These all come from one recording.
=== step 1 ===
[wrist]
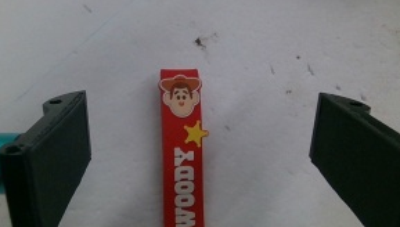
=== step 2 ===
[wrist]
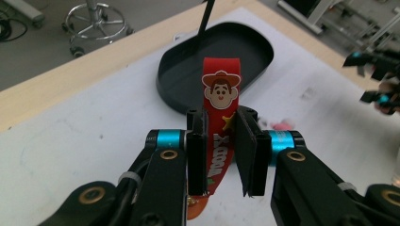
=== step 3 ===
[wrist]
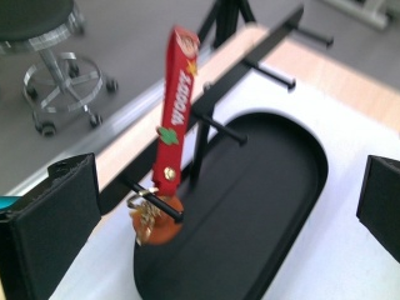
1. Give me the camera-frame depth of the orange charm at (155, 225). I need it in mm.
Approx. 205mm.
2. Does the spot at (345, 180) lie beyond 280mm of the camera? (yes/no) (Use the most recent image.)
Yes.
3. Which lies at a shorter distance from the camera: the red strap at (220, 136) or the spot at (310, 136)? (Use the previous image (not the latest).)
The red strap at (220, 136).
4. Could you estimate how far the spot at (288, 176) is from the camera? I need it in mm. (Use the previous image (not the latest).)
Approx. 61mm.
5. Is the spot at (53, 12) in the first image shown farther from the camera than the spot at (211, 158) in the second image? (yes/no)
Yes.
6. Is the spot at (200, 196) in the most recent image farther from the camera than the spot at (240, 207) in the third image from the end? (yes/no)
Yes.
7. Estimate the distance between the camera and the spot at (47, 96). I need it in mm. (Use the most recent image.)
Approx. 1198mm.
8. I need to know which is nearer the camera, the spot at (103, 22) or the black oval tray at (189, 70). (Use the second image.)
The black oval tray at (189, 70).
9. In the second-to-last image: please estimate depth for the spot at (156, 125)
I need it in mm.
Approx. 334mm.
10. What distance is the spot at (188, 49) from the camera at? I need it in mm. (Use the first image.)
Approx. 146mm.
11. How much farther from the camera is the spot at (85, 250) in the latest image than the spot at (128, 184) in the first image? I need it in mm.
183mm.
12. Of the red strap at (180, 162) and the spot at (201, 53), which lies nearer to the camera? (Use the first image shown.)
The red strap at (180, 162).
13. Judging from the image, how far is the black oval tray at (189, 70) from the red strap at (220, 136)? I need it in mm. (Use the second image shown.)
Approx. 323mm.
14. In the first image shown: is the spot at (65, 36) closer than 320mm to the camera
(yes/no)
Yes.
